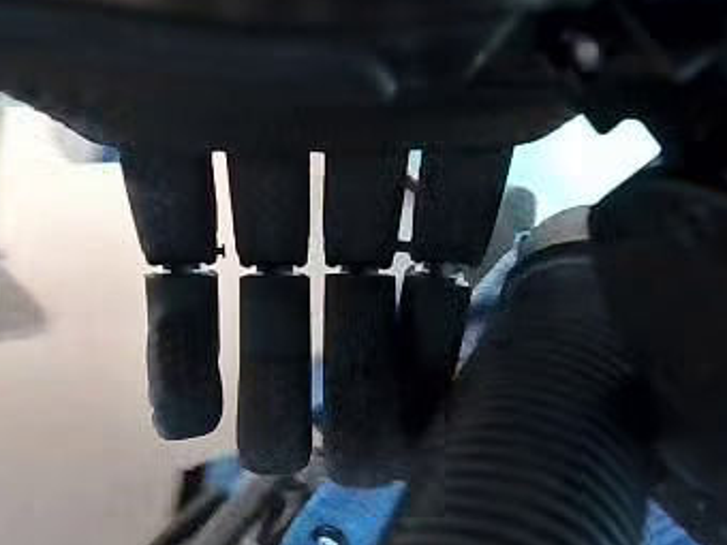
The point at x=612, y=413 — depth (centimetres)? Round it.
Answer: Approximately 7 cm.
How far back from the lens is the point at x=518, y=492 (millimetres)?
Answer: Approximately 66 mm.
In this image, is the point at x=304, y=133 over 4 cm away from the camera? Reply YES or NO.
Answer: YES.
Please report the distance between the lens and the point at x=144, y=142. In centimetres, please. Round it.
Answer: Approximately 8 cm.
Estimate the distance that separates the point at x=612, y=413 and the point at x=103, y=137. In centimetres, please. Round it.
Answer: Approximately 7 cm.
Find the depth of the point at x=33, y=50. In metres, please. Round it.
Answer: Approximately 0.06 m.
